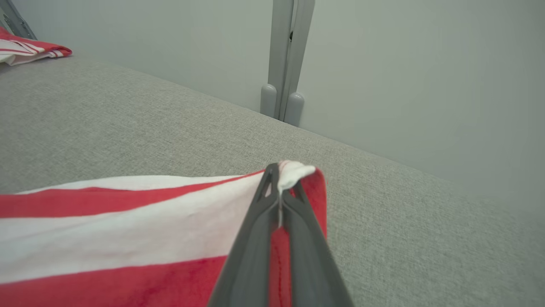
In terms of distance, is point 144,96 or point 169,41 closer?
point 144,96

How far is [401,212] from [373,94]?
0.33 metres

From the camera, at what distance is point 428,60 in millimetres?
355

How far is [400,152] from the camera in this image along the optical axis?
49.4 centimetres

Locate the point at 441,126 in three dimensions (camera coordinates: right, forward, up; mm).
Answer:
(346, 420, 52)

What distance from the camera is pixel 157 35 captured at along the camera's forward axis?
0.54m

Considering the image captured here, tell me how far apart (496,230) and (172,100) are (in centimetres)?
34.2

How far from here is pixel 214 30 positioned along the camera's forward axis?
0.47 m

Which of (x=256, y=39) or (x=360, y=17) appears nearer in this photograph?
(x=360, y=17)

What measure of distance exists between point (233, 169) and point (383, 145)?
0.44 m

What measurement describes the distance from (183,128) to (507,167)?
0.62 meters

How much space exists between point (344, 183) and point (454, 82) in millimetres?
346

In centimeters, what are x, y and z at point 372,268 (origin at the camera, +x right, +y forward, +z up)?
(6.6, 13.7, -7.7)

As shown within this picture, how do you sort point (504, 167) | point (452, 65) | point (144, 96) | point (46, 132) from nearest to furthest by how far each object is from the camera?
point (46, 132) < point (144, 96) < point (452, 65) < point (504, 167)

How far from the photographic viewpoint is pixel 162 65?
23.71 inches

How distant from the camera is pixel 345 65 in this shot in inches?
16.40

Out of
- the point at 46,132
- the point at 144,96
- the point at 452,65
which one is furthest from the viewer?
the point at 452,65

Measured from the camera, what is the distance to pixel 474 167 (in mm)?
446

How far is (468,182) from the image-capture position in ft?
1.55

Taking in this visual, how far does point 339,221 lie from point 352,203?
0.02 m

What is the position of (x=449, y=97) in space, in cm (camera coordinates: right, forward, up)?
(32.9, 38.0, 10.2)

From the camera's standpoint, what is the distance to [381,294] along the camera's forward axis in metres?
0.13

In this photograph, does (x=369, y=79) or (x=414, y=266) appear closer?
(x=414, y=266)
